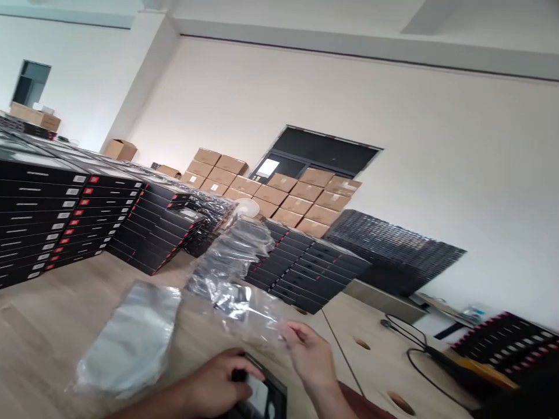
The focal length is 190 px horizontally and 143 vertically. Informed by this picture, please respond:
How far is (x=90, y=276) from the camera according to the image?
339 millimetres

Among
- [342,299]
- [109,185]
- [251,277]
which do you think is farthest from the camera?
[342,299]

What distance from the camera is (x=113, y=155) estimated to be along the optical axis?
2.385m

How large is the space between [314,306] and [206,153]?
2273mm

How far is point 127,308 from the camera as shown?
33.1 centimetres

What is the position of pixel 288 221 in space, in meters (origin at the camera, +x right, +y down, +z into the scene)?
(0.082, 0.198, 2.495)

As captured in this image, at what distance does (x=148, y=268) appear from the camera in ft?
1.544

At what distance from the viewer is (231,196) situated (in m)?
2.404

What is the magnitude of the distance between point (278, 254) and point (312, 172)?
1818mm

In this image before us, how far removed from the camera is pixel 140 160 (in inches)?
107.09

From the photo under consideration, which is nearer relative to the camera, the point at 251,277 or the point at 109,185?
the point at 109,185

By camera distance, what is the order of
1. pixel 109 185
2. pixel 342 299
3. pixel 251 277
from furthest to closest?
pixel 342 299, pixel 251 277, pixel 109 185

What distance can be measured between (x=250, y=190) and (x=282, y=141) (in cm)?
105.1

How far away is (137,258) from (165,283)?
0.132 metres

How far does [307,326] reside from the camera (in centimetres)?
44.3

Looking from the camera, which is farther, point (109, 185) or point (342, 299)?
point (342, 299)

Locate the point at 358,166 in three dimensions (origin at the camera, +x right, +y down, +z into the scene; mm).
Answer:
(890, -720, 2924)

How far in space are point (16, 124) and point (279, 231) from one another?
183.6 centimetres

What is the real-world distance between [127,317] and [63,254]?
0.246m

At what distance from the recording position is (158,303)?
39.4 centimetres

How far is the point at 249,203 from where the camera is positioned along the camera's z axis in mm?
2216

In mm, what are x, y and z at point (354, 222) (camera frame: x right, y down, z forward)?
(811, 210, 2805)
